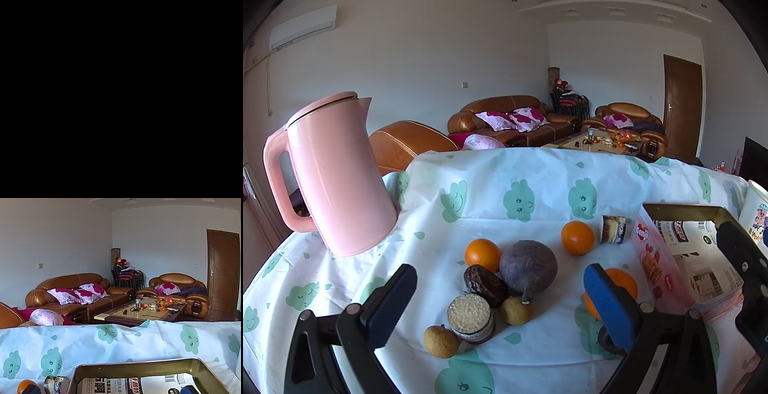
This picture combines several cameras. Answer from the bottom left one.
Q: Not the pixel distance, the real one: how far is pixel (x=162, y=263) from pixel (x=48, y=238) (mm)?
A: About 2852 millimetres.
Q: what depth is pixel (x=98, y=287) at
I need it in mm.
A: 3316 millimetres.
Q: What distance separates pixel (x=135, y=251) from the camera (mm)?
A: It's 4594 millimetres away.
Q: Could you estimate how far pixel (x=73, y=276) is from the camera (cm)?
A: The depth is 317.8 centimetres.
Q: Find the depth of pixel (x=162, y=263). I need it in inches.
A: The camera is 170.7 inches from pixel (x=162, y=263).
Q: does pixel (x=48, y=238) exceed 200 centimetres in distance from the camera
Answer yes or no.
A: yes
